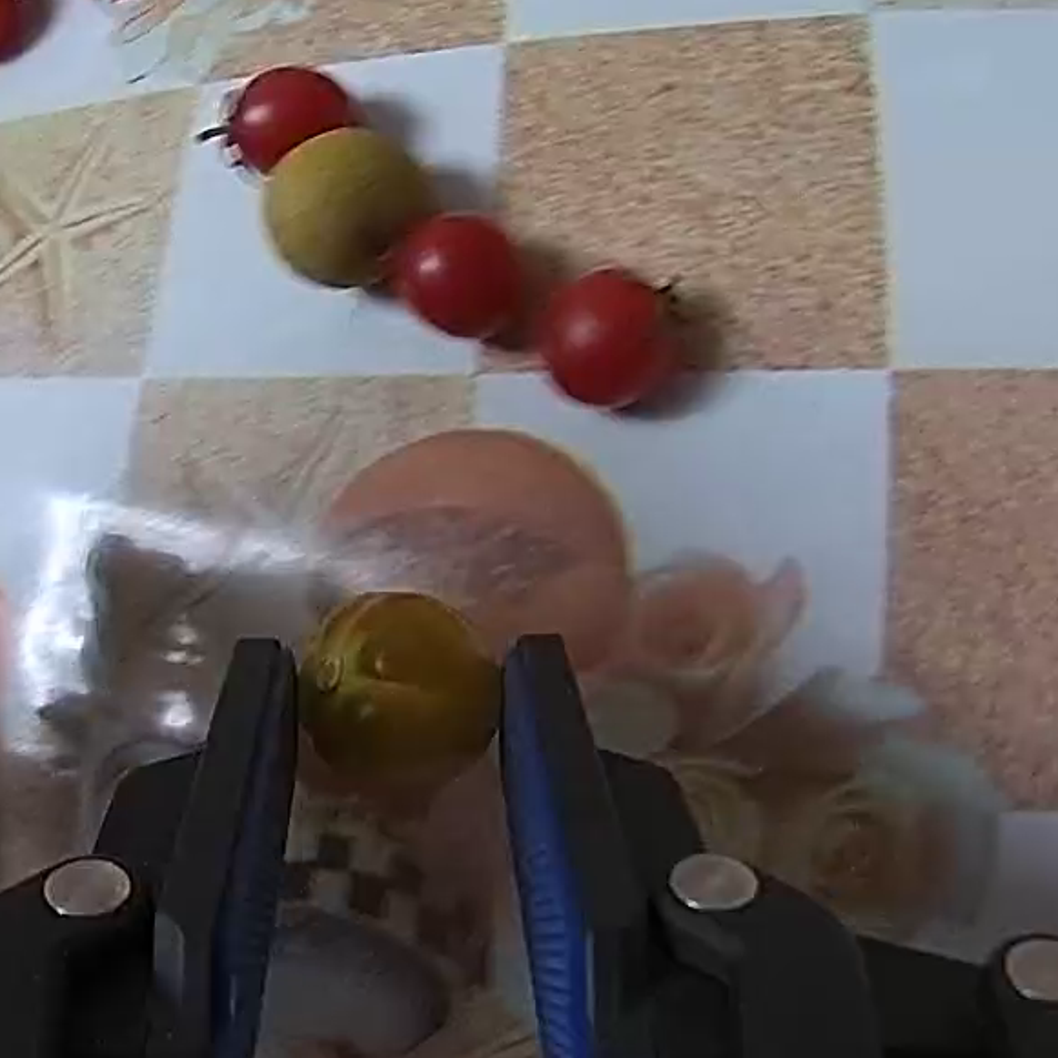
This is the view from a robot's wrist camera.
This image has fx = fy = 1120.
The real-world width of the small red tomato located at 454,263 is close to 0.019 metres.
